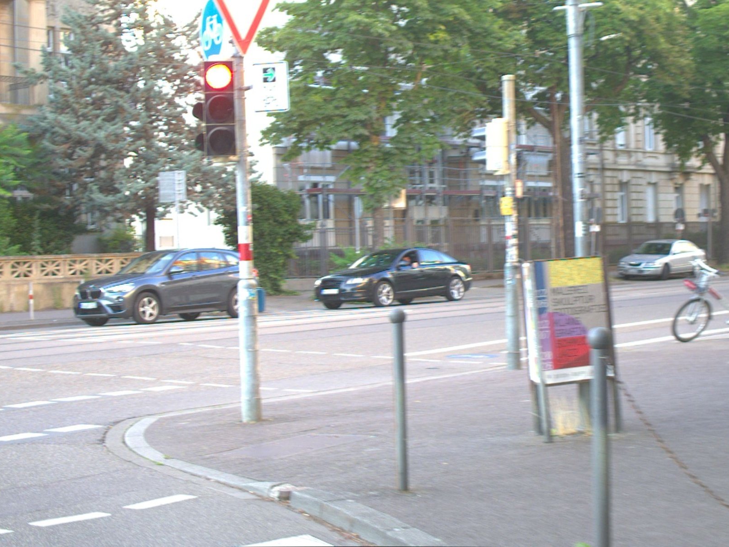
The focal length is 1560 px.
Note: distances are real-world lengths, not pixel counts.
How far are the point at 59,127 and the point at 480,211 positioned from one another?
2757cm

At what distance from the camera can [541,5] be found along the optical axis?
50.4 metres

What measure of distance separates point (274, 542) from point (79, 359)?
13.9 meters

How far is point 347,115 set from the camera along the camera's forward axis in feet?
145

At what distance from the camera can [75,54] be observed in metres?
48.5

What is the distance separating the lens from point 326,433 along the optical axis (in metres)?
12.6

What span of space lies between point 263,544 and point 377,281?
29618 millimetres

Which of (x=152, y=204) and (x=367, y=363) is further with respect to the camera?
(x=152, y=204)

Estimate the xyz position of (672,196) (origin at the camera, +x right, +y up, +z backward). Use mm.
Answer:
(15675, 3886, -79520)

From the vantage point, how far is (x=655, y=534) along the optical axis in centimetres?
758

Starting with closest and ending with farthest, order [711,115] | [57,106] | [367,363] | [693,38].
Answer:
[367,363] → [57,106] → [693,38] → [711,115]

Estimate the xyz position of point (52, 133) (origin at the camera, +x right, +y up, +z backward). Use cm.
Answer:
(-896, 400, -4477)

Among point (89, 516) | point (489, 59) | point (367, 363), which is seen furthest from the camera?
point (489, 59)

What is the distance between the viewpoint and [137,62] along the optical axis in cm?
4162

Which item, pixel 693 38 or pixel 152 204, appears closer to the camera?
pixel 152 204

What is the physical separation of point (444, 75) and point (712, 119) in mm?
16245

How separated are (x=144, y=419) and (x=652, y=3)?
38379 mm

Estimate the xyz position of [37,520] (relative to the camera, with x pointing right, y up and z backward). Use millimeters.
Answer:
(-1877, -1409, -8948)

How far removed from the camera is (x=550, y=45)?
2015 inches

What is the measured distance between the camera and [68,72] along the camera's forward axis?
4338 cm

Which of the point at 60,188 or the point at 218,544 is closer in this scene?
the point at 218,544

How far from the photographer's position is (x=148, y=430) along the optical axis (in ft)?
44.8

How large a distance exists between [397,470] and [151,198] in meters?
32.5
